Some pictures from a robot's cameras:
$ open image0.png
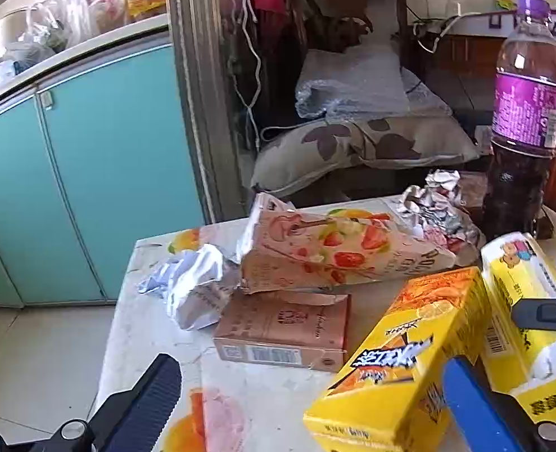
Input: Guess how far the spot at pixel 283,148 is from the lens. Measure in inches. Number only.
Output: 28.1
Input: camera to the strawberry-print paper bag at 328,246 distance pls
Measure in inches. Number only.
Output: 8.8
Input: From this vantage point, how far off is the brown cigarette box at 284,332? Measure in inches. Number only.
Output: 8.4
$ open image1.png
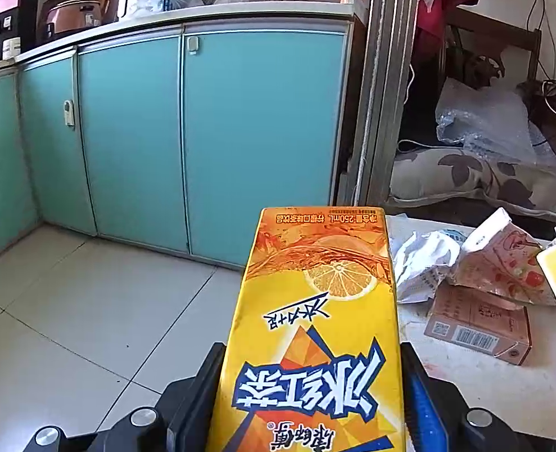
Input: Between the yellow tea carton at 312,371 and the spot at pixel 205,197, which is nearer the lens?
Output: yellow tea carton at 312,371
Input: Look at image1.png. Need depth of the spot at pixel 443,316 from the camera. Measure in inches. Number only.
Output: 8.9
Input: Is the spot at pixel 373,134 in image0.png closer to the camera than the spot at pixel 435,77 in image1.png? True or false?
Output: True
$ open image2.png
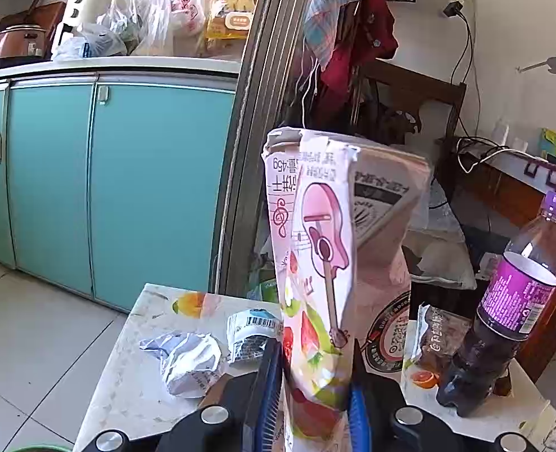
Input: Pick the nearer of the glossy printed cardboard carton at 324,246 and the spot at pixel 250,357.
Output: glossy printed cardboard carton at 324,246
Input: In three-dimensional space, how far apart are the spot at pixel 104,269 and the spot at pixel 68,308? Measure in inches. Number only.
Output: 8.5
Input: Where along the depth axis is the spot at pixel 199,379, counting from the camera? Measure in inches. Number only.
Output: 10.0
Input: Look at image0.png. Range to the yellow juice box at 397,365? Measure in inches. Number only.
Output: 5.6
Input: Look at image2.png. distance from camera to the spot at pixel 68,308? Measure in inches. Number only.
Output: 38.1
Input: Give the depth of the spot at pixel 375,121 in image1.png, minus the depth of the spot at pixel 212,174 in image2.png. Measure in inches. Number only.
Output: -10.9
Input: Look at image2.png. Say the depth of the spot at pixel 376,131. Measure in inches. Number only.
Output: 43.3
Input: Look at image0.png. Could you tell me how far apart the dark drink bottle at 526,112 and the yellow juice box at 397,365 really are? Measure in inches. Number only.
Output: 8.6
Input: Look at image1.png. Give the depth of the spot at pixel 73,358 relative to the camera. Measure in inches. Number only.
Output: 28.1
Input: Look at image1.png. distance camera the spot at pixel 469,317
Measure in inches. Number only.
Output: 8.9
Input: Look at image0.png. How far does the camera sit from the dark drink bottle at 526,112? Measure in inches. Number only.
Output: 8.2
